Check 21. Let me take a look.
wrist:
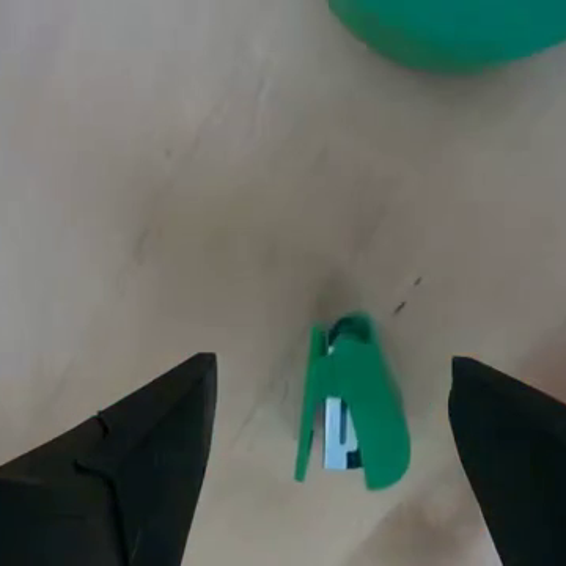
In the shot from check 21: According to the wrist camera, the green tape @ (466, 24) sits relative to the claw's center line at 67 mm up.
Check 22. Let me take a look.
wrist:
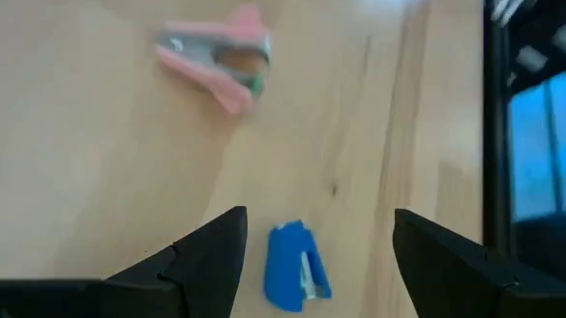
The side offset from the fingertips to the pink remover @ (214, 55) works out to 50 mm to the left.
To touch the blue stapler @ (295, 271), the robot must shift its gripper 7 mm to the left, 41 mm down and 25 mm forward.
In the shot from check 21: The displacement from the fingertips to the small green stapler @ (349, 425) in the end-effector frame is 5 mm to the right, 15 mm down and 3 mm forward.
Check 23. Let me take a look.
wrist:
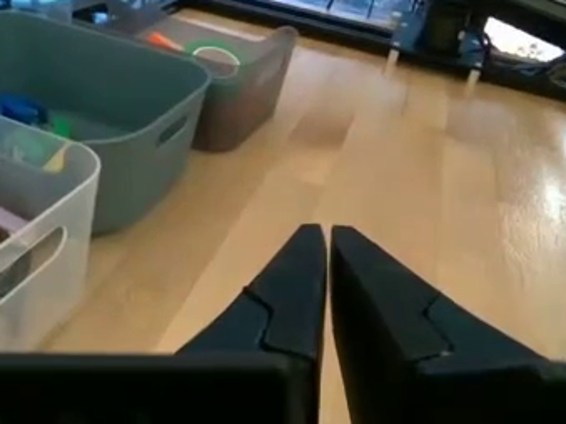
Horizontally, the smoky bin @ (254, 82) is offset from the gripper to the left.
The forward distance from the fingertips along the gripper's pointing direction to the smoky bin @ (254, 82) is 340 mm.
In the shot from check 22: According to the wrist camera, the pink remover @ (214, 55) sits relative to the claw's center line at 54 mm up.
